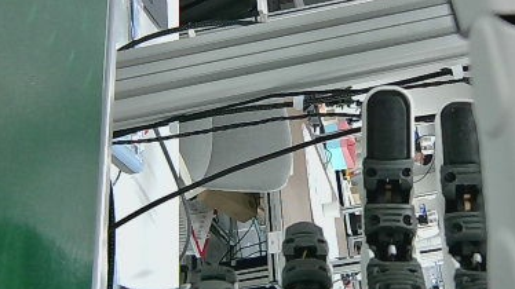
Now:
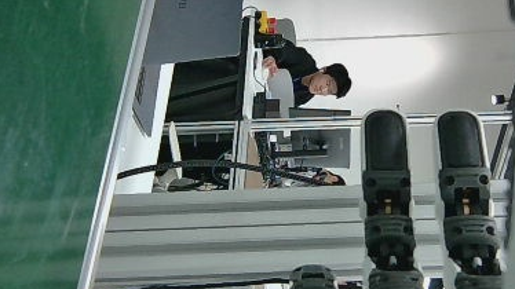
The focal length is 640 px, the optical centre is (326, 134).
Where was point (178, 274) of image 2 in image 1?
[193, 102]
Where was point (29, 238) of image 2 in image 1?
[59, 37]
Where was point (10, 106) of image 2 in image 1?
out of view
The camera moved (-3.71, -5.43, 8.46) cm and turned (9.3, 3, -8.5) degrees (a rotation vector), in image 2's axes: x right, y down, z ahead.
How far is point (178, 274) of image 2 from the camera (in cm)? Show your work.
Match in image 1: (193, 102)
Lens distortion: small
With the camera's turn undone = (193, 102) rotated by (-9.3, -3, 8.5) degrees = (156, 184)
Shift in y = 184 - 274 = -90 px
Pixels from centre = 184 - 134 = 50 px
Depth = (focal length * move down - pixels from centre * move ahead) / shift = (640 * (-5.43) - 50 * 8.46) / (-90) = (-3475.2 - 423) / (-90) = -3898.2 / (-90) = 43.3 cm
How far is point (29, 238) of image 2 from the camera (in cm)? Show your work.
Match in image 1: (59, 37)
Lens distortion: small
With the camera's turn undone = (59, 37) rotated by (-9.3, -3, 8.5) degrees = (33, 99)
Shift in y = 99 - 238 = -139 px
Pixels from centre = 99 - 134 = -35 px
Depth = (focal length * move down - pixels from centre * move ahead) / shift = (640 * (-5.43) - (-35) * 8.46) / (-139) = (-3475.2 - (-296.1)) / (-139) = -3179.1 / (-139) = 22.9 cm
